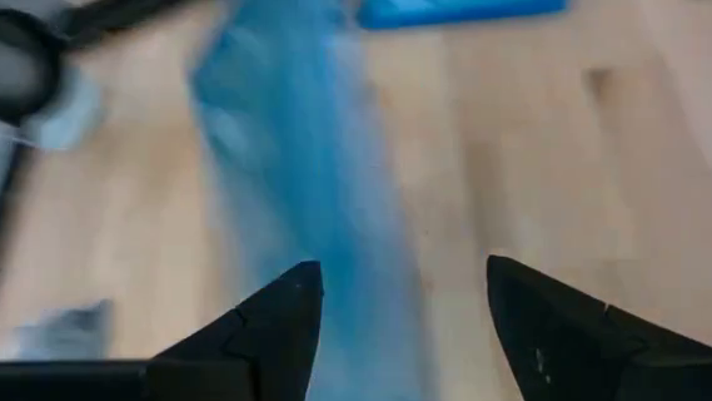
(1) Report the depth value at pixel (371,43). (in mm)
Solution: About 383 mm from the camera.
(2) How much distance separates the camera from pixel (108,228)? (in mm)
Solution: 429 mm or so.
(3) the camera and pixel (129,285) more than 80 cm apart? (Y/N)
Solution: N
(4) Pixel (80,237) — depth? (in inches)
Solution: Somewhere near 17.3 in.
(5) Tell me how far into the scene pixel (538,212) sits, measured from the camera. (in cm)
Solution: 27.1 cm.
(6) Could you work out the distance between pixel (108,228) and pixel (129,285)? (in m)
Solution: I'd say 0.078 m.
